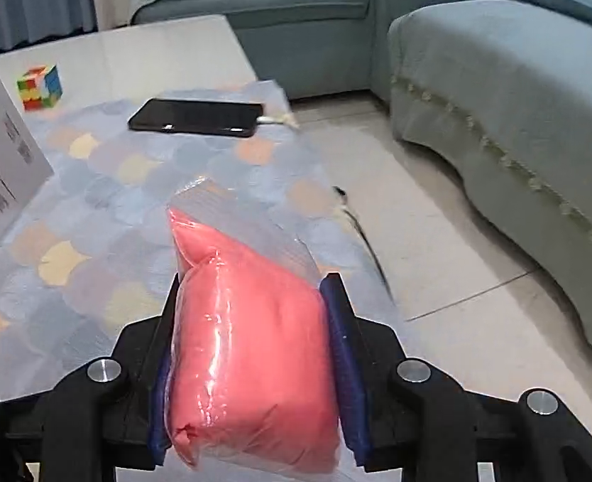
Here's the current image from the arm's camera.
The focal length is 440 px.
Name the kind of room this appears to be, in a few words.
A living room
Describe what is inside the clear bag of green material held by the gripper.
The material in the clear bag is pinkish-red, not green, and looks soft and tightly packed.
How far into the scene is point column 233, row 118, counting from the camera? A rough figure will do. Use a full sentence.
Looking through the camera, point column 233, row 118 is about 505 mm away.
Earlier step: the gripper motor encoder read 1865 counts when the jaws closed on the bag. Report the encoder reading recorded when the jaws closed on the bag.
The encoder read 1865 counts when the jaws closed on the bag.
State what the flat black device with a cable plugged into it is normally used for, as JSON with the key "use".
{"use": "making calls, messaging and running apps"}
